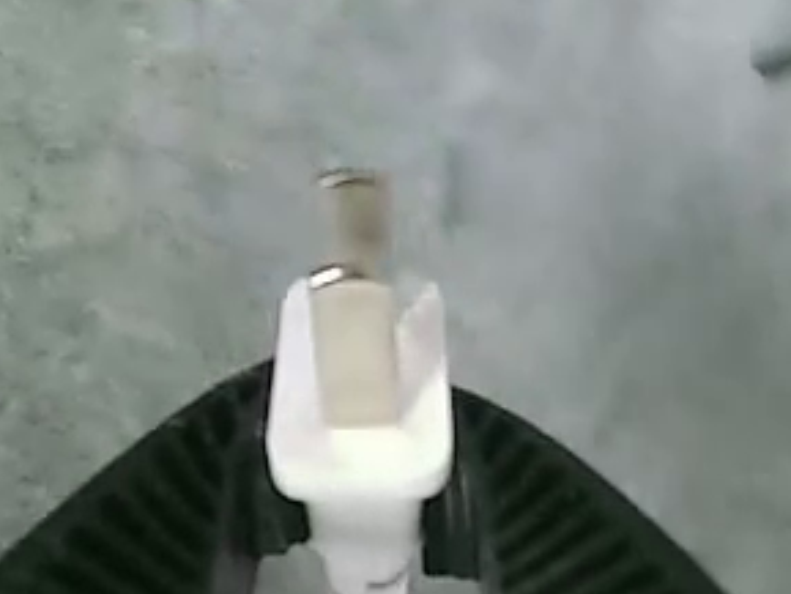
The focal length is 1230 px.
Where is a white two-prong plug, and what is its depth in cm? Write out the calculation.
Location: (359, 422)
Endpoints: (269, 409), (454, 429)
Apparent size = √((454 - 269)² + (429 - 409)²) = 186 px
Actual size ≈ 1.7 cm
Distance from the camera = focal length × actual size / apparent size = 1230 × 1.7 / 186 = 11.2 cm
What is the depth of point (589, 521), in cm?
10.4
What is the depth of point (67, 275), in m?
0.225
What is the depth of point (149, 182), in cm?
21.7
